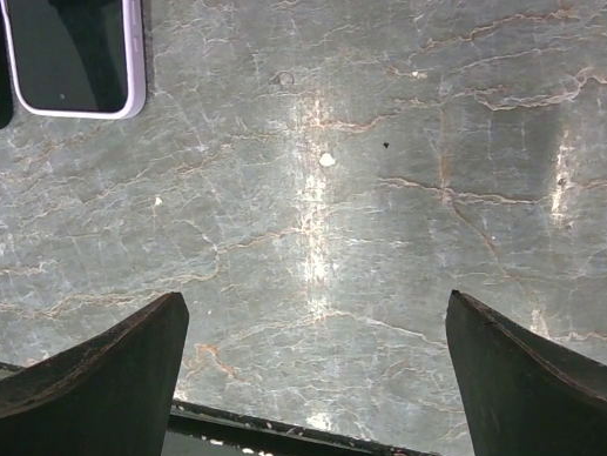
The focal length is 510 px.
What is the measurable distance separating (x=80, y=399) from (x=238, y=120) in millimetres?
183

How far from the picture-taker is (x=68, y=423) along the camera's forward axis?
0.080 m

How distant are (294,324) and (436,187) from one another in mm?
104

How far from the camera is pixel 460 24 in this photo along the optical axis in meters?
0.205

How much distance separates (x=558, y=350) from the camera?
0.096 m

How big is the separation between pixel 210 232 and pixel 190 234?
0.49 inches

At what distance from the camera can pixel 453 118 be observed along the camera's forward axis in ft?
0.703

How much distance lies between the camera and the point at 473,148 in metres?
0.214

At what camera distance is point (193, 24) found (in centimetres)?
24.5

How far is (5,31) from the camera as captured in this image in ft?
0.905

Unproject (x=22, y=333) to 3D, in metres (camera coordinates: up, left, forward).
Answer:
(-0.071, 0.187, 0.341)

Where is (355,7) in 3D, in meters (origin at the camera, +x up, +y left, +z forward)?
(0.094, -0.022, 0.217)

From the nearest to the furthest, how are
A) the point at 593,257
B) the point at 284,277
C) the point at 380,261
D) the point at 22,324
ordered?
the point at 593,257 → the point at 380,261 → the point at 284,277 → the point at 22,324

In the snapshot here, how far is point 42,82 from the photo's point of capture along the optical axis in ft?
0.877

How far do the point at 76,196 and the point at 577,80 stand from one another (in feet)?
0.853

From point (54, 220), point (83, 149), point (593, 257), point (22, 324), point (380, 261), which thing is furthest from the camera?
point (22, 324)

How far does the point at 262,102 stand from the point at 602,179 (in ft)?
0.498

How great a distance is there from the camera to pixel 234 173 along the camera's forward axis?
0.257m

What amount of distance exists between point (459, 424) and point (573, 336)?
0.072m

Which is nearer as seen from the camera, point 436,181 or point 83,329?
point 436,181

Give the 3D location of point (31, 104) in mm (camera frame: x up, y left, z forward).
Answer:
(65, 144, 274)

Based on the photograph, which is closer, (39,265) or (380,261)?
(380,261)
